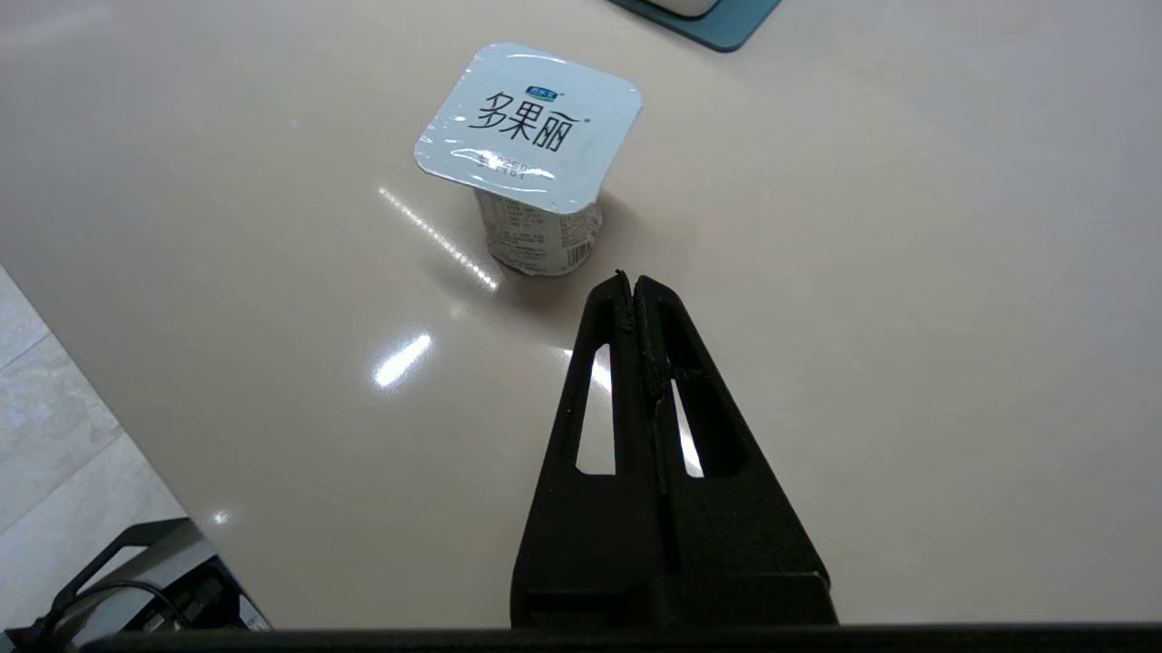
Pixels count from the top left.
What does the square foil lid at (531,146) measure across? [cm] 6.4 cm
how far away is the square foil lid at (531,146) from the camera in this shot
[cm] 20.8 cm
